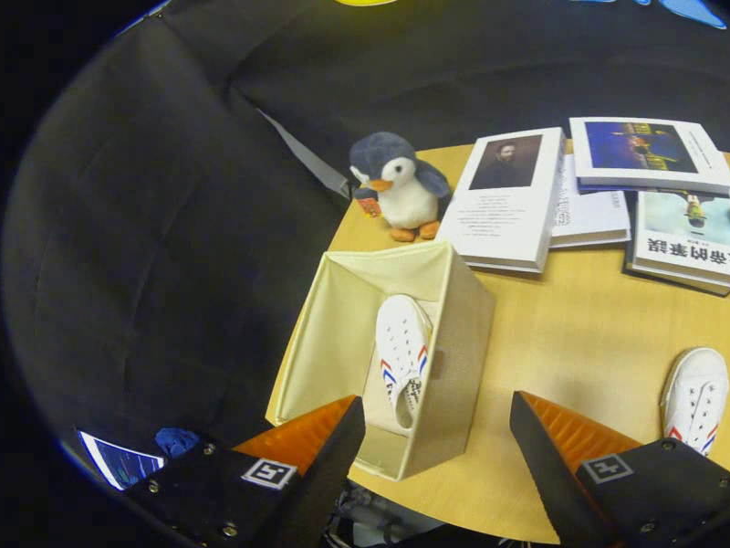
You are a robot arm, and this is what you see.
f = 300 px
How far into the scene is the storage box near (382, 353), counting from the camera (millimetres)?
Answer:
438 millimetres
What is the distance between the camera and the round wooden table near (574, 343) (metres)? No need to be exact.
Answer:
0.29 metres
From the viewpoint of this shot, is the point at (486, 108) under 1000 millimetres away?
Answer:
yep
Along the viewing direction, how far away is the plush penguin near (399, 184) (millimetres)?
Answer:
434 millimetres
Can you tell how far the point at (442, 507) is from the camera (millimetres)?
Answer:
285 millimetres
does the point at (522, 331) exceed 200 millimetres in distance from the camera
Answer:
yep
